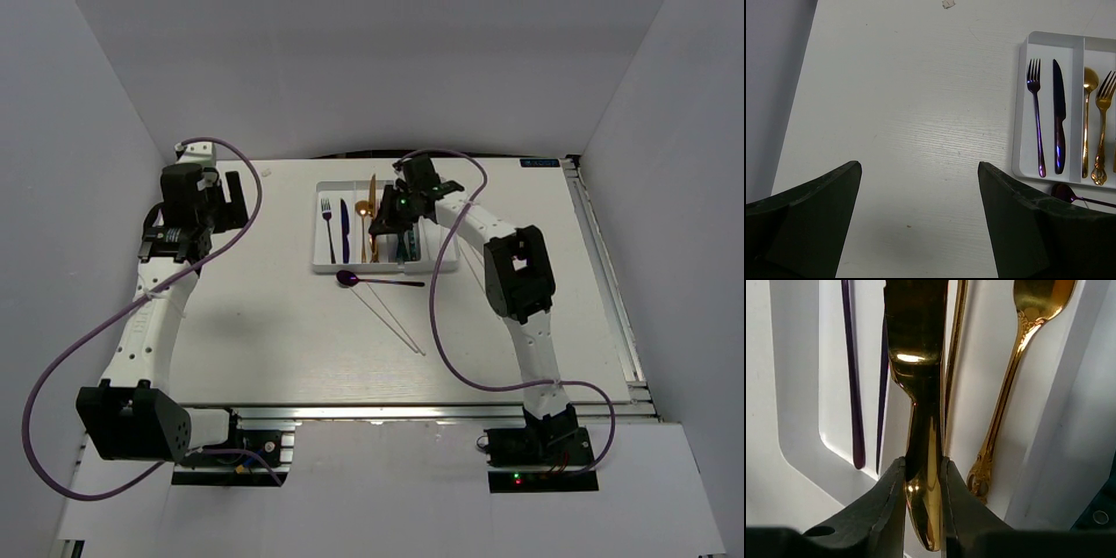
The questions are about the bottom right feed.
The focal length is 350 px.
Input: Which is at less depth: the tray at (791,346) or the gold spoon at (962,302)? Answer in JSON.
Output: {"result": "gold spoon"}
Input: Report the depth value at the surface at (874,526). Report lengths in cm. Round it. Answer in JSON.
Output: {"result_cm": 8}
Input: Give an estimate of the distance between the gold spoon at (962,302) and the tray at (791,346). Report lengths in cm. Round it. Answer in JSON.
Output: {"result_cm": 13}
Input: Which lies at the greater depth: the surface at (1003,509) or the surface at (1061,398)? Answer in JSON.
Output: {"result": "surface at (1003,509)"}
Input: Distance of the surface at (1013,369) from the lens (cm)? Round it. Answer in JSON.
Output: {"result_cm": 16}
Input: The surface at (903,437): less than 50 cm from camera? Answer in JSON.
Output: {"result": true}
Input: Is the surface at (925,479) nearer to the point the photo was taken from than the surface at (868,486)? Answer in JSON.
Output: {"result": true}
